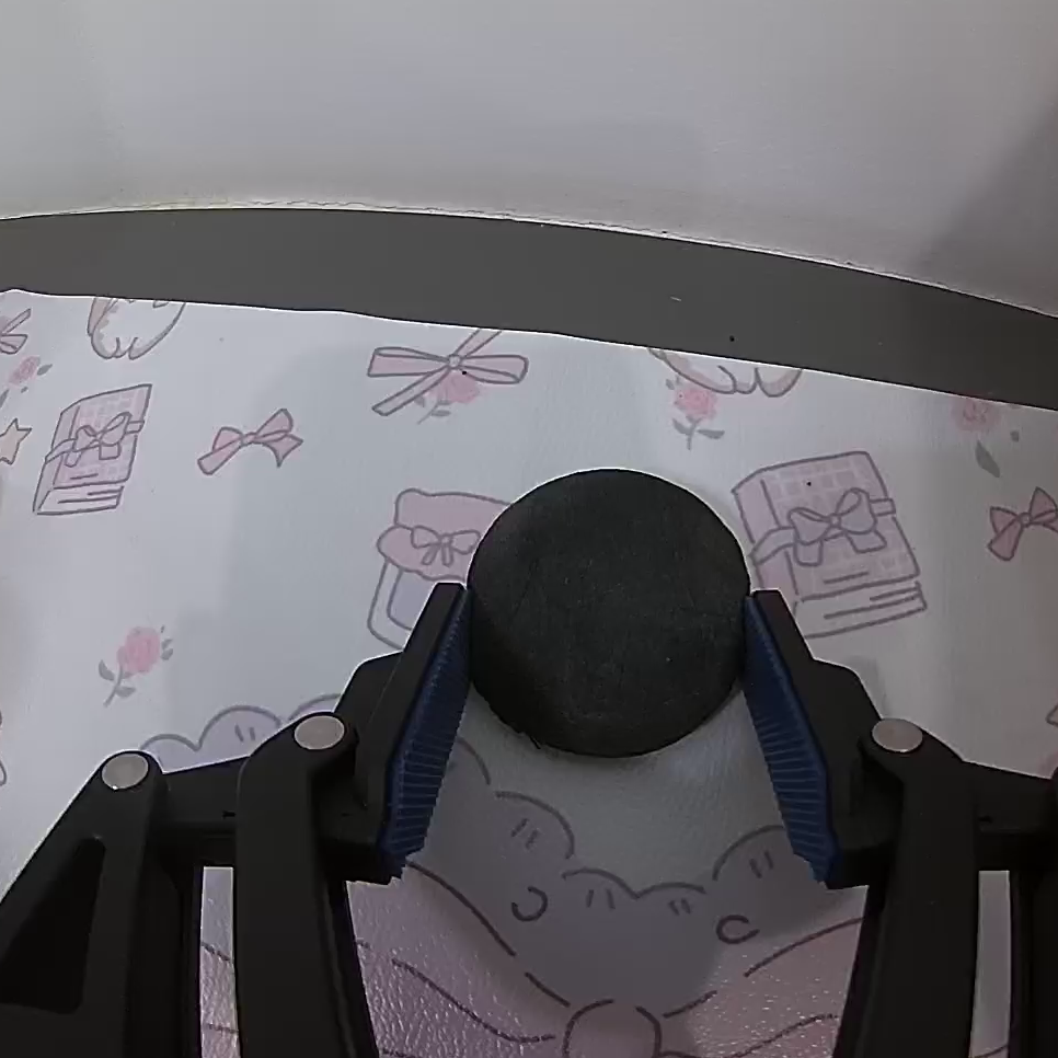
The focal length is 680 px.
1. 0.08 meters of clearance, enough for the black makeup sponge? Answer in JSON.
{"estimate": true}
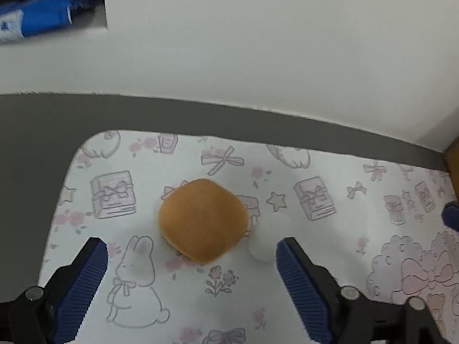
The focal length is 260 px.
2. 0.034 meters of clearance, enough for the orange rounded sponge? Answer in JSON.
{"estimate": false}
